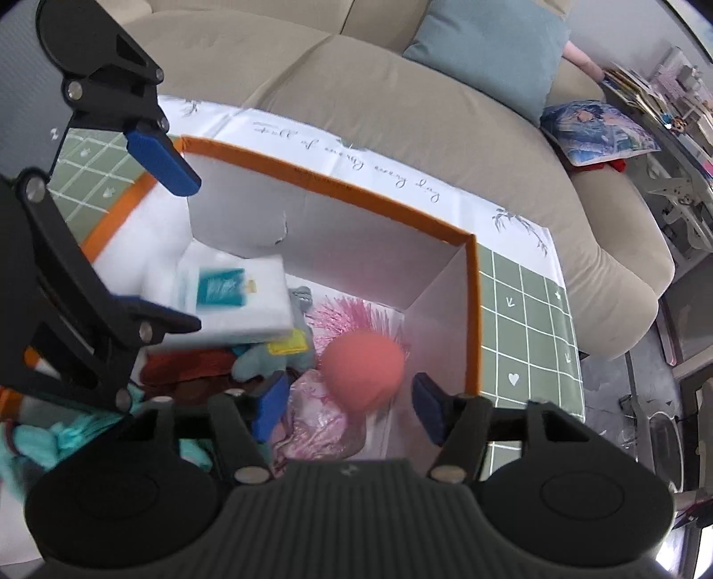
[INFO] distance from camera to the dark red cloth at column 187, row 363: 20.3 cm.
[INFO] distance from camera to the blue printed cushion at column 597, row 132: 62.3 cm.
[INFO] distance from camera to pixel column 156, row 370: 19.9 cm.
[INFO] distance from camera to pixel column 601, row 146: 62.2 cm.
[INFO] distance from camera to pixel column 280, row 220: 22.9 cm.
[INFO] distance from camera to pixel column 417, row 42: 68.7 cm.
